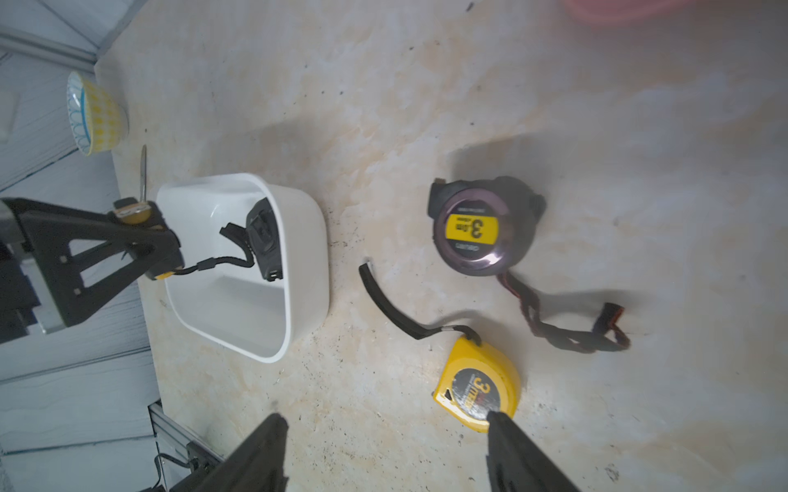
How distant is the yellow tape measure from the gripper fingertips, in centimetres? 12.6
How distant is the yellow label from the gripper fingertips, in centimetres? 11.5
